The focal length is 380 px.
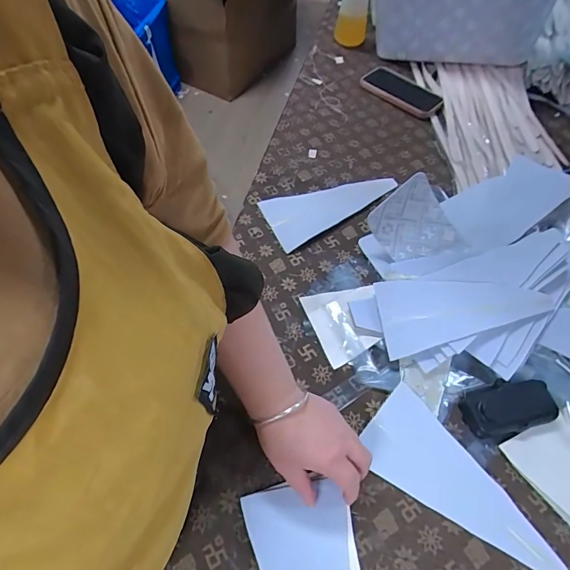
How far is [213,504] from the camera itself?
40.2 centimetres

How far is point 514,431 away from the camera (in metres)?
0.444

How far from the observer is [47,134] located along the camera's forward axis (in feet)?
0.496

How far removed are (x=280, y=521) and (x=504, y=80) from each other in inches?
35.51

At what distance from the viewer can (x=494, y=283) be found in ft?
1.614

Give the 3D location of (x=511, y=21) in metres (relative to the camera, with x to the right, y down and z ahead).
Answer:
(0.417, -0.486, 0.705)

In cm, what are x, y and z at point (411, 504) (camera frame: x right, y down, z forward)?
(13.6, 23.6, 41.1)

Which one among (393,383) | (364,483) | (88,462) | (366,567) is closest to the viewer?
(88,462)

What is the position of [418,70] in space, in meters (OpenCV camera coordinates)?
(0.287, -0.462, 0.824)

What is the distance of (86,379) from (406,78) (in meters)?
0.860

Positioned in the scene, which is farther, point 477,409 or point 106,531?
point 477,409

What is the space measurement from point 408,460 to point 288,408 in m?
0.168

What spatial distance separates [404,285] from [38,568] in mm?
466

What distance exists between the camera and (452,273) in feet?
1.660

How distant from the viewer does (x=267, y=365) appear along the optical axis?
1.231 feet

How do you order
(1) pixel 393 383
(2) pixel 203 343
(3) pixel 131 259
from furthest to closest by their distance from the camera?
(1) pixel 393 383, (2) pixel 203 343, (3) pixel 131 259

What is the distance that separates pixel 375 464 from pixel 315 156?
1.641 ft

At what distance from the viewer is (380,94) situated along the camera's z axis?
0.770 meters

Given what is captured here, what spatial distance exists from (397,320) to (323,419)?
18.0 centimetres

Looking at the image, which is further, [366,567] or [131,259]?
[366,567]

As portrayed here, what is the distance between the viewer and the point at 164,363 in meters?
0.184

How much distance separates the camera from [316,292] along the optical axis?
54.6 centimetres
